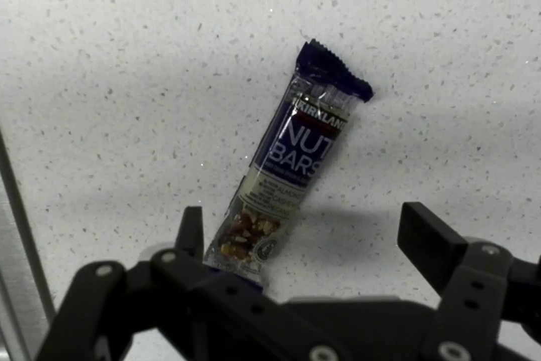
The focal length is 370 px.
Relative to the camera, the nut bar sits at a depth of 196 millimeters.
